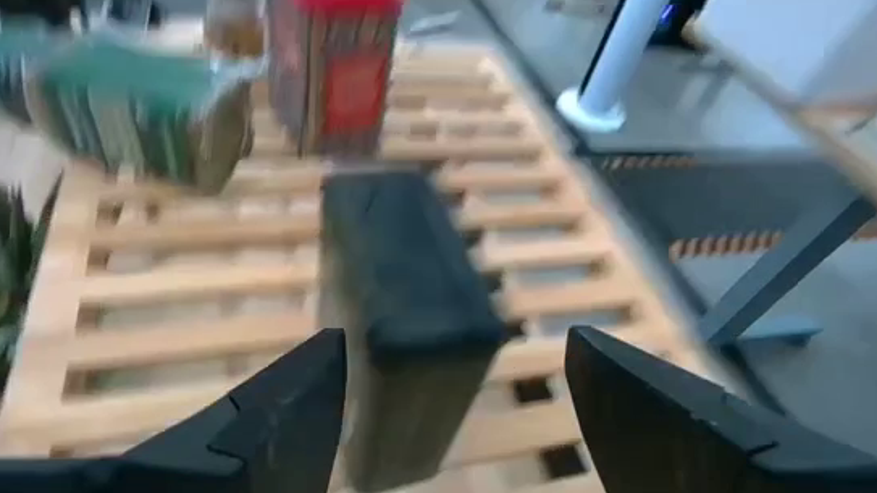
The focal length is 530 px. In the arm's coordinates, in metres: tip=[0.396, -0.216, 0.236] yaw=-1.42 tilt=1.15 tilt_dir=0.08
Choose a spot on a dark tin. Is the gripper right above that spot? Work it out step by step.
Dark tin: pixel (409, 317)
Spot straight below the gripper: (449, 378)
Offset right in the picture ~ -0.010 m
Offset up in the picture ~ 0.008 m
Picture right, in the arm's axes = (cos(yaw), sin(yaw)) = (cos(-1.42), sin(-1.42)) = (0.150, -0.989)
Picture up, in the arm's axes = (-sin(yaw), cos(yaw)) = (0.989, 0.150)
Move = offset right * picture right + offset up * picture up = -0.010 * (0.150, -0.989) + 0.008 * (0.989, 0.150) = (0.006, 0.011) m
Goal = tip + move = (0.396, -0.216) + (0.006, 0.011) = (0.402, -0.205) m
Length of the move = sqrt(0.006**2 + 0.011**2) = 0.013 m
Lined up (within 0.02 m)? 0.013 < 0.02, so yes
